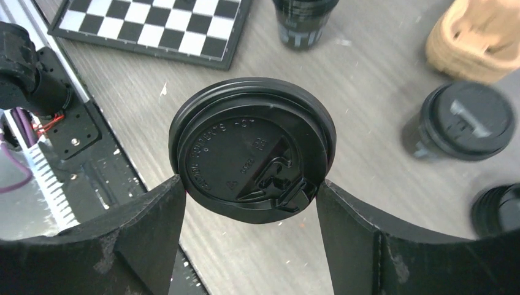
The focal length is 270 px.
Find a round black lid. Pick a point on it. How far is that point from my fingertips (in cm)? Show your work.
Where the fingertips would meet: at (251, 183), depth ≈ 14.9 cm
Round black lid: at (252, 150), depth ≈ 13.0 cm
Ahead = object depth - fingertip depth = 13.0 - 14.9 = -1.9 cm
Right of the fingertips ≈ 0.1 cm
Down from the fingertips ≈ -1.8 cm
Distance = sqrt(ahead^2 + right^2 + down^2) = sqrt((-1.9)^2 + 0.1^2 + (-1.8)^2) = 2.6 cm
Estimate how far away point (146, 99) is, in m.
0.417
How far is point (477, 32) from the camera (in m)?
0.360
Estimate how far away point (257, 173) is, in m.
0.136
